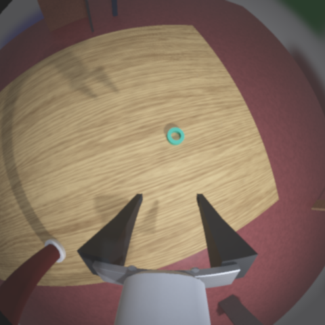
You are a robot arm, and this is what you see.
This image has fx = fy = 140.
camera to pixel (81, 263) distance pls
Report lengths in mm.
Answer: About 365 millimeters.
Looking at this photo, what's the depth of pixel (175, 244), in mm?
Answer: Approximately 413 millimeters.
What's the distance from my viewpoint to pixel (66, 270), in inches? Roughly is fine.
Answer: Maybe 14 inches.
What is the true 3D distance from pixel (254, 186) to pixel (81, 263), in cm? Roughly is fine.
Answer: I get 71 centimeters.
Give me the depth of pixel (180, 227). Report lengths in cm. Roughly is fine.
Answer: It's 42 centimeters away.
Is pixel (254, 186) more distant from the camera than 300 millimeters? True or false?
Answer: true
